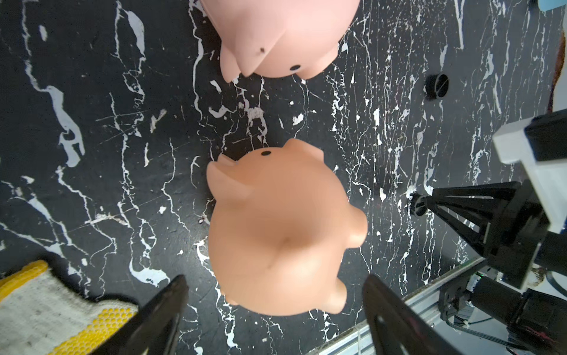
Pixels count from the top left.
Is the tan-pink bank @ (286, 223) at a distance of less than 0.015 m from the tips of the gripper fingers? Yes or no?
No
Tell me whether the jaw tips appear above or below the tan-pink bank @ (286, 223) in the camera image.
Below
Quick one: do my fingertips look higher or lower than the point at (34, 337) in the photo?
Higher
